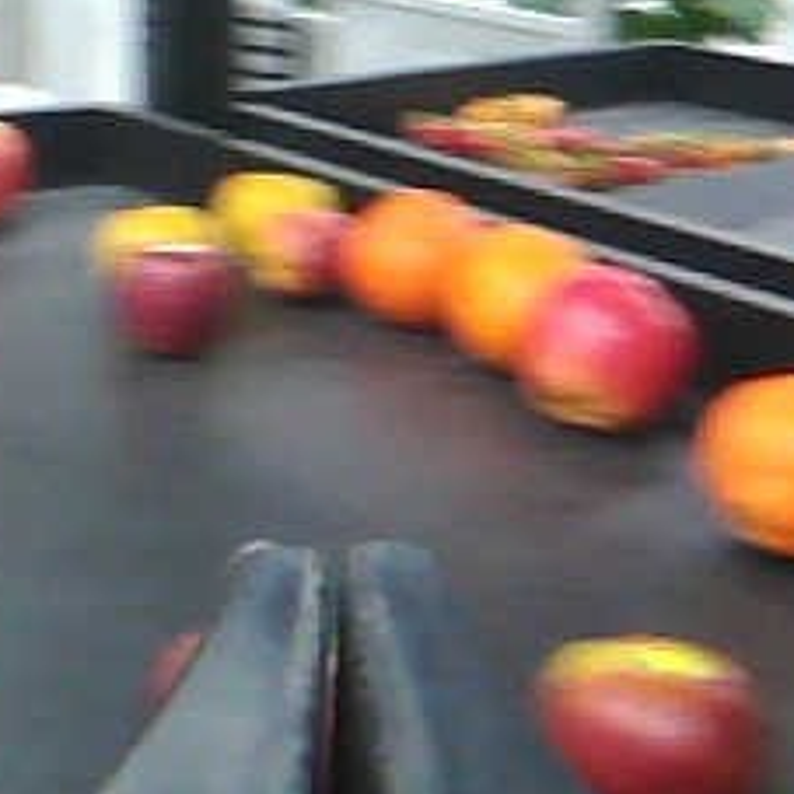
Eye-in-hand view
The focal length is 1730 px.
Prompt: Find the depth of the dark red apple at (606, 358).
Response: 97 cm

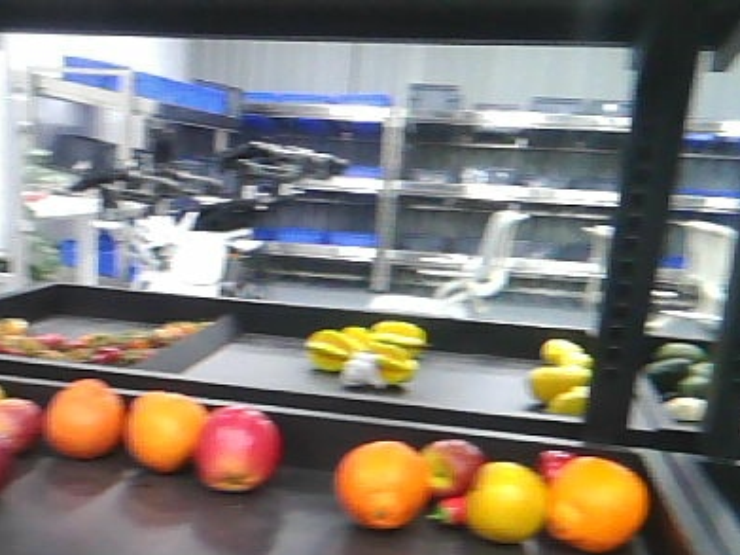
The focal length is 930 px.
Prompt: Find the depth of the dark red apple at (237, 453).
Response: 102 cm

